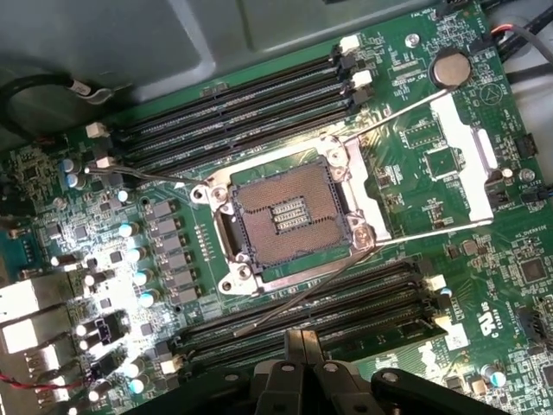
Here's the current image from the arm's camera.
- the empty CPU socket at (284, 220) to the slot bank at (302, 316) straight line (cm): 5.5
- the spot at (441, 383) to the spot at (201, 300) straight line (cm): 14.5
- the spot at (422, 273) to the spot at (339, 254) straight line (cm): 4.5
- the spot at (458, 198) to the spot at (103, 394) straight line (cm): 23.4
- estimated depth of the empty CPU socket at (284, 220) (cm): 19.7
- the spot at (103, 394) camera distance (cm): 19.4
